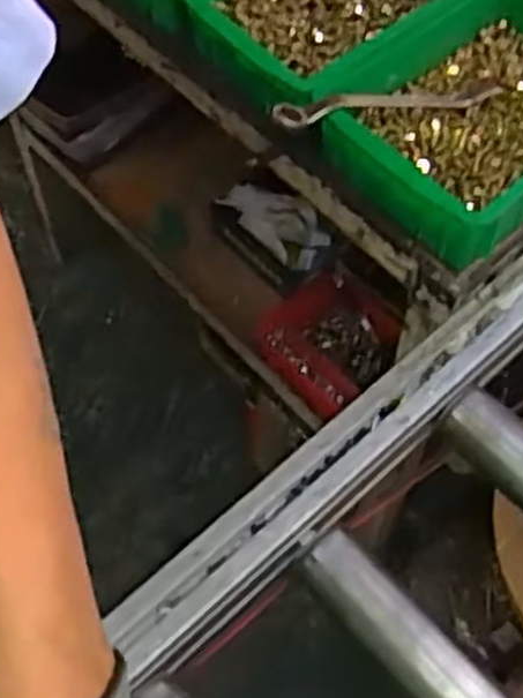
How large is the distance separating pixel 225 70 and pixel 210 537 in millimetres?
395

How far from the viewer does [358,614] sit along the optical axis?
0.612 metres

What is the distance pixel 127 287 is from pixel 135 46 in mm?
756

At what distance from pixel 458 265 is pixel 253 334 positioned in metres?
0.445

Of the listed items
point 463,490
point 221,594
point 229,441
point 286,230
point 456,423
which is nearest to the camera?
point 221,594

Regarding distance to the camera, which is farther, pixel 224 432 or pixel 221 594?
pixel 224 432

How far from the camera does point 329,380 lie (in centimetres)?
104.0

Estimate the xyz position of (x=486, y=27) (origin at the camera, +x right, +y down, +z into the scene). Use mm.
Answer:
(197, -281, 766)

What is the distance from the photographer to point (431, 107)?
0.728 m

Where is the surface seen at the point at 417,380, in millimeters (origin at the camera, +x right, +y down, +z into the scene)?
(114, 22, 668)

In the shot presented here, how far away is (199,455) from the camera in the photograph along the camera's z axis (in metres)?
1.446

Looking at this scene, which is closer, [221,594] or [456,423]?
[221,594]

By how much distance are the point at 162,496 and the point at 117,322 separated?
0.994 ft

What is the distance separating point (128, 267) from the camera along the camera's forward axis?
1575 mm

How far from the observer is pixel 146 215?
1.230m

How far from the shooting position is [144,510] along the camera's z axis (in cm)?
147.5

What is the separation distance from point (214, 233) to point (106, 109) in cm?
21.4

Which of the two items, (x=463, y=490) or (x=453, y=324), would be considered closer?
(x=453, y=324)

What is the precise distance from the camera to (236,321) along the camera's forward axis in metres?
1.122

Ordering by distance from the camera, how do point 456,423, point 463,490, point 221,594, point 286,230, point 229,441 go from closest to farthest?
point 221,594, point 456,423, point 463,490, point 286,230, point 229,441

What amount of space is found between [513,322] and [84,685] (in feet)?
1.459

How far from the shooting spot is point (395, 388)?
2.142 ft

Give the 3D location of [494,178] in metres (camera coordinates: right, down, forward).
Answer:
(0.184, -0.135, 0.702)
